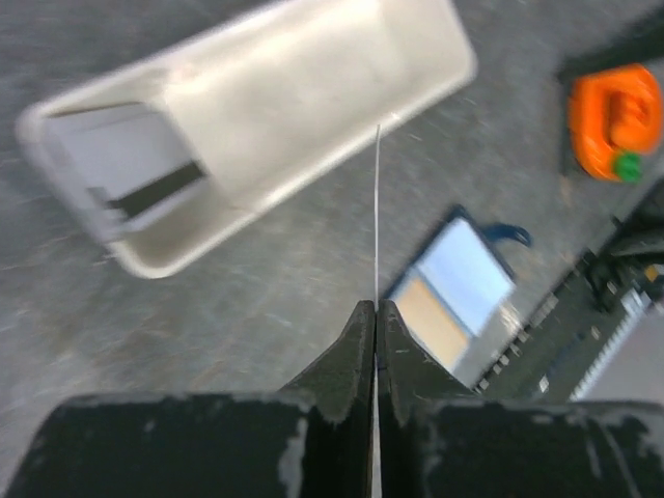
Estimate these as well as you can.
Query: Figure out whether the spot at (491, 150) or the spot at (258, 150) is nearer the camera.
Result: the spot at (258, 150)
